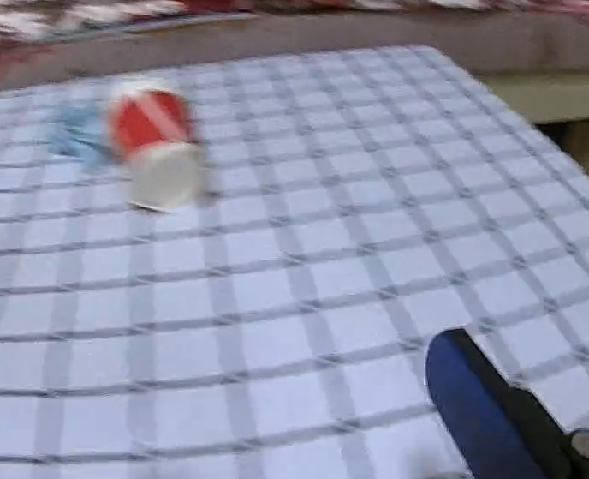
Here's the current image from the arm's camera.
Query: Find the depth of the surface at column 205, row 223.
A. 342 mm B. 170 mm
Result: A. 342 mm
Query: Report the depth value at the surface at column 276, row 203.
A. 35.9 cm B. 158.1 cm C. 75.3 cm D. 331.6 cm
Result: A. 35.9 cm
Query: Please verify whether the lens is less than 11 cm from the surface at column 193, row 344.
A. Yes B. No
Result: B. No
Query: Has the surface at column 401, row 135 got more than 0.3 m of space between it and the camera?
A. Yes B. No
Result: A. Yes
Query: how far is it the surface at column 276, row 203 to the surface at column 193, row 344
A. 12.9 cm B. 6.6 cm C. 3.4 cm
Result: A. 12.9 cm
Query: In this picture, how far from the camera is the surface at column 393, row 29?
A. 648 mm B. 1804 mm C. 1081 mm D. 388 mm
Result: A. 648 mm
